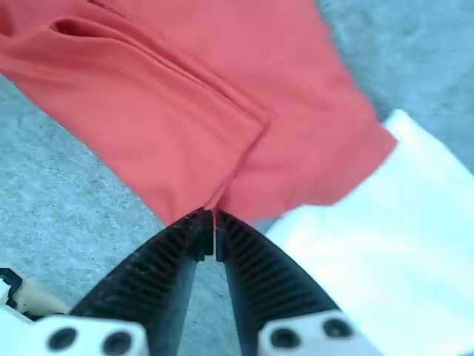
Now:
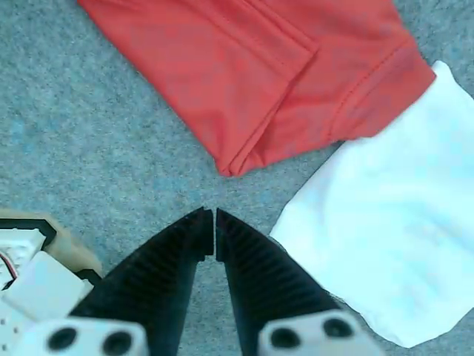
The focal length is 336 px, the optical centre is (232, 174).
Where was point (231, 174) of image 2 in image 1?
hidden
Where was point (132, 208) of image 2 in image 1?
[92, 258]
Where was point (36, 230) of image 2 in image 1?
[1, 279]
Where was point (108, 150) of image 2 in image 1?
[59, 205]
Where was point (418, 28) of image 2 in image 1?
[375, 73]
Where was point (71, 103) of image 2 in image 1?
[15, 162]
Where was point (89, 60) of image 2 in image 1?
[27, 120]
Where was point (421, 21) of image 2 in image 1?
[379, 65]
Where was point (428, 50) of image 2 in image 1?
[389, 95]
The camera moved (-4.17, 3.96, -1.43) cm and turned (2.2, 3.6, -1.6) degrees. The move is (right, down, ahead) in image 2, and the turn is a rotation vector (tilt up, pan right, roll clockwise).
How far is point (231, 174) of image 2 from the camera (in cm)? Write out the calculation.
In image 1: hidden, so can't triangulate
Depth ≈ 20.9 cm
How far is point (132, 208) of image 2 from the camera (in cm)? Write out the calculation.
In image 1: (92, 258)
Lens distortion: small
Corrected for the turn = (92, 258) rotated by (-2.2, -3.6, 1.6) degrees = (62, 270)
Parallax in x = 62 - 132 = -70 px
Pixels from centre = 62 - 232 = -170 px
Depth = (focal length * move right - pixels from centre * move ahead) / parallax = (336 * (-4.17) - (-170) * (-1.43)) / (-70) = (-1401.12 - 243.1) / (-70) = -1644.22 / (-70) = 23.5 cm
